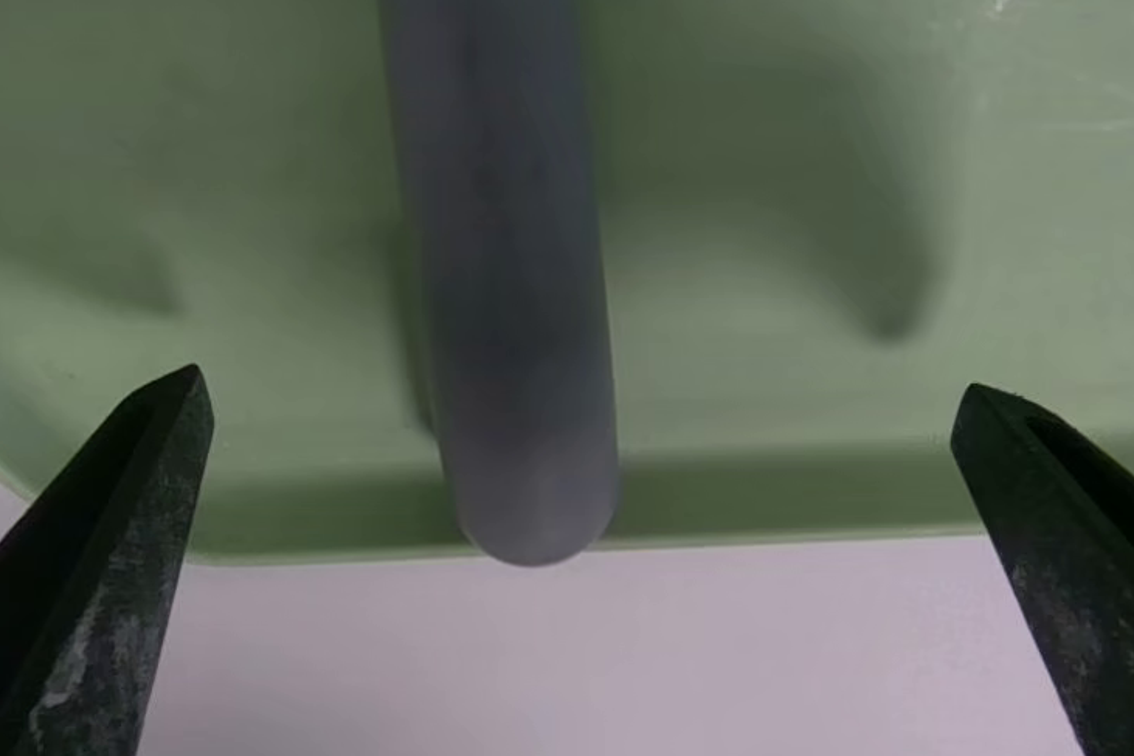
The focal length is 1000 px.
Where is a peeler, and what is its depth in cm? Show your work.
Location: (497, 239)
Endpoints: (410, 228), (598, 209)
Apparent span = √((598 - 410)² + (228 - 209)²) = 189 px
Physical span ≈ 2.1 cm
Depth = focal length · physical span / apparent span = 1000 · 2.1 / 189 = 11.1 cm
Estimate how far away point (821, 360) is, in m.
0.137
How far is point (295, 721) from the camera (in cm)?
21.0
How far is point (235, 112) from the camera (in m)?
0.115
